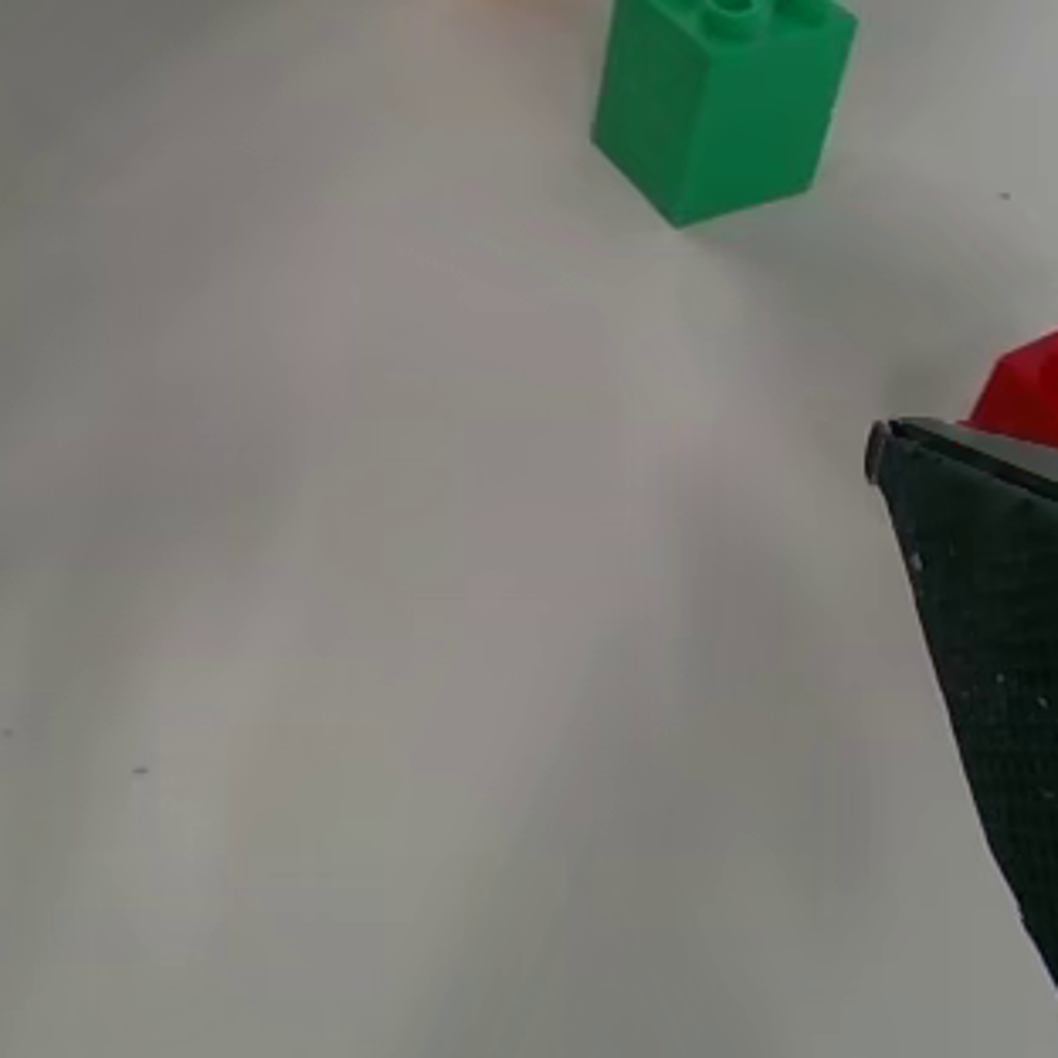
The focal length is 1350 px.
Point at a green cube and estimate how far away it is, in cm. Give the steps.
Pixel: (723, 76)
Edges: (605, 49), (834, 114)
Size in the image = √((834 - 605)² + (114 - 49)²) = 238 px
Actual size ≈ 4.2 cm
Distance from the camera = focal length × actual size / size in the image = 1350 × 4.2 / 238 = 23.8 cm
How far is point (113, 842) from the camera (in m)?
0.16
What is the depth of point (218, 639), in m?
0.18
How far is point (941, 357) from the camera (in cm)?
21.5
